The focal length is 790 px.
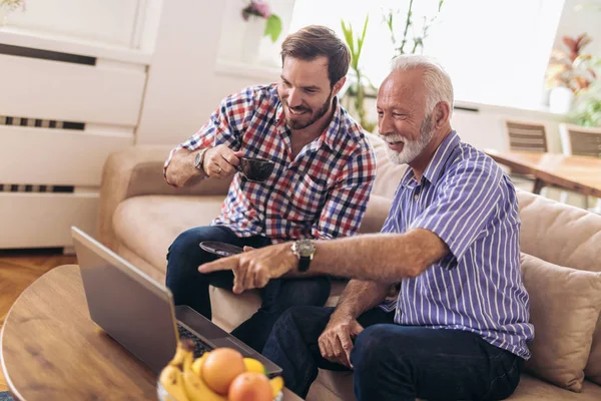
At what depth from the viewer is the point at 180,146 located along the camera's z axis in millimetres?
2492

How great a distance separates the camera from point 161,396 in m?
1.25

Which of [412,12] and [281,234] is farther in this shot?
[412,12]

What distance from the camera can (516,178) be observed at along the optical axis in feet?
16.3

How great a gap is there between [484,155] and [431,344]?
1.54 feet

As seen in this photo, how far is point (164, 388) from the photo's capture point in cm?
125

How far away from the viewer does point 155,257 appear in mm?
2691

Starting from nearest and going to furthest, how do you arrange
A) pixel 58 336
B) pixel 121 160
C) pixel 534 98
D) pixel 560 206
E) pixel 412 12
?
pixel 58 336, pixel 560 206, pixel 121 160, pixel 412 12, pixel 534 98

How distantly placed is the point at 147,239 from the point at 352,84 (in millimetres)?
2251

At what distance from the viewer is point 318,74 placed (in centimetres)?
228

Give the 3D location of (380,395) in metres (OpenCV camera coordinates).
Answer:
(0.17, 0.42, 1.68)

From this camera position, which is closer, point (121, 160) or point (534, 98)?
point (121, 160)

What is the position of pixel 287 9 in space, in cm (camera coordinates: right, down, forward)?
(-7, -101, 418)

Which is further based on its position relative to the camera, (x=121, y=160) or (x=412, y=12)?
(x=412, y=12)

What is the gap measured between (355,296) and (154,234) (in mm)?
974

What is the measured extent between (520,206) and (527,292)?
419 mm

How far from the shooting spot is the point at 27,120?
3256 mm

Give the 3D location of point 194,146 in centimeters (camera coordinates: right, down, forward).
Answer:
(-33, -17, 247)

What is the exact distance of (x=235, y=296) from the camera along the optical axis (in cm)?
232

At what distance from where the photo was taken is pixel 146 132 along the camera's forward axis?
3574mm

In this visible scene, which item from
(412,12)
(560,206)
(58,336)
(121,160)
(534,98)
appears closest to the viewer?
(58,336)

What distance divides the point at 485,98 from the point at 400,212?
3.96 m

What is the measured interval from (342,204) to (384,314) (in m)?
0.40
